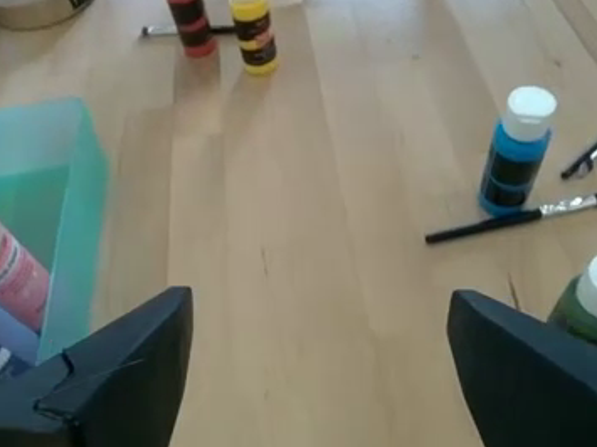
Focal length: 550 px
> which one is more distant the point at 249,288 or the point at 177,96
the point at 177,96
> How far is the point at 206,94 to the point at 2,363? I need it in centimeters.
30.6 cm
> For this image, determine the depth of the point at 278,182. I need it in centimeters.
44.6 cm
> Range to the point at 206,94? I need it in centimeters.
51.6 cm
> Which sits closer to the camera, the point at 332,429 or the point at 155,199, in this frame?
the point at 332,429
